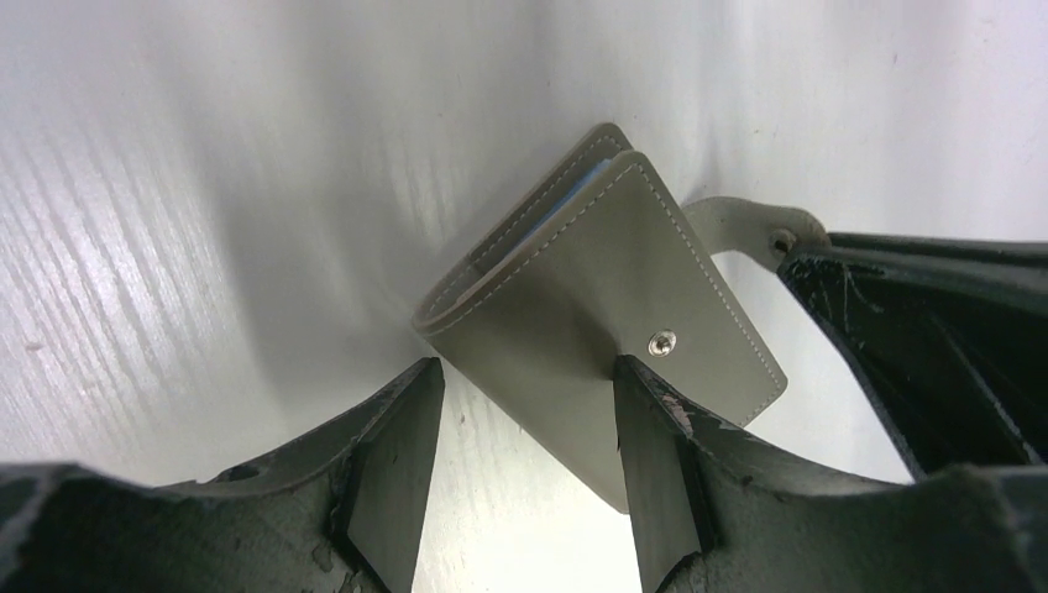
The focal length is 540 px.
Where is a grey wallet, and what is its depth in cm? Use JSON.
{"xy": [587, 284], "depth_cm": 13.6}
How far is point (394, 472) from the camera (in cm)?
9.7
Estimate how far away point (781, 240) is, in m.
0.144
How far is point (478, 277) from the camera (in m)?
0.145
